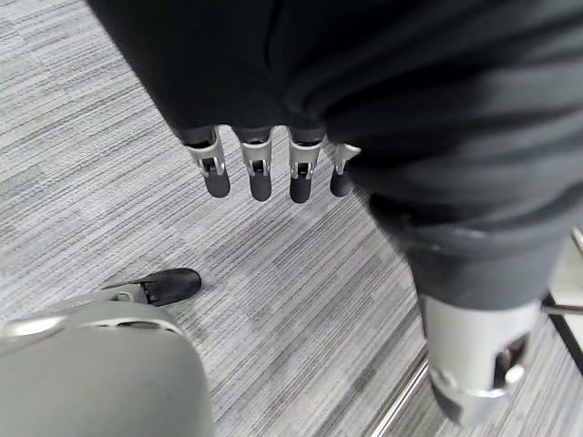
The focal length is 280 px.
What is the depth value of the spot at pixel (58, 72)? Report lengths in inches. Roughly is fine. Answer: 22 in, roughly.
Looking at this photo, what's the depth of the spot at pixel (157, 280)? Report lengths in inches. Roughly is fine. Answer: Around 21 in.
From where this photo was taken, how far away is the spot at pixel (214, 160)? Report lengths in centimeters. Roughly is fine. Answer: About 16 cm.
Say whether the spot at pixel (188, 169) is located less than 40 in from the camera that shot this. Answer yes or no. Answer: yes
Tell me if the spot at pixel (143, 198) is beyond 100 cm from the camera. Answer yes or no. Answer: no
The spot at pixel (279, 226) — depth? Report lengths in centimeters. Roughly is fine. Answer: It's about 68 cm away.
